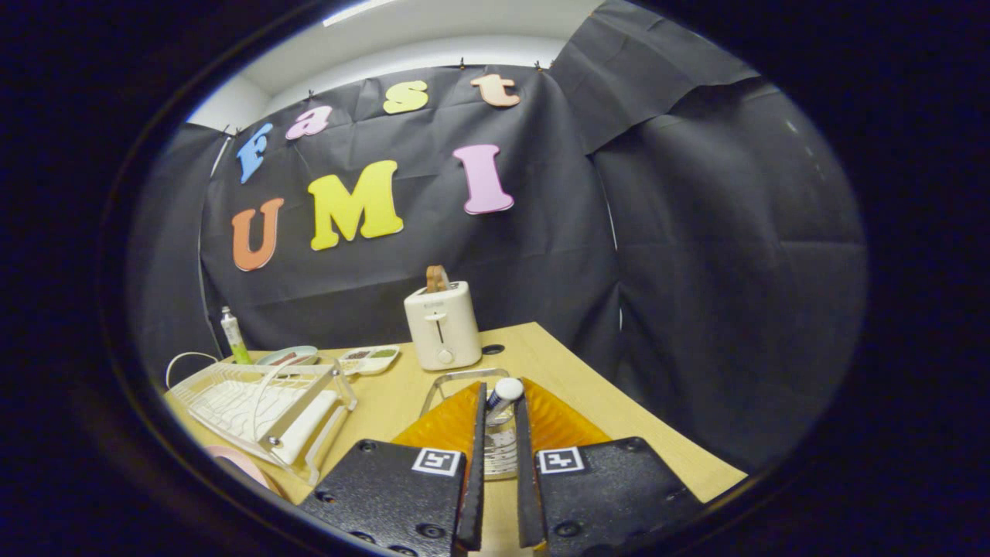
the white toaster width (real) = 12.4 centimetres
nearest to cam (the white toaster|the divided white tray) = The white toaster
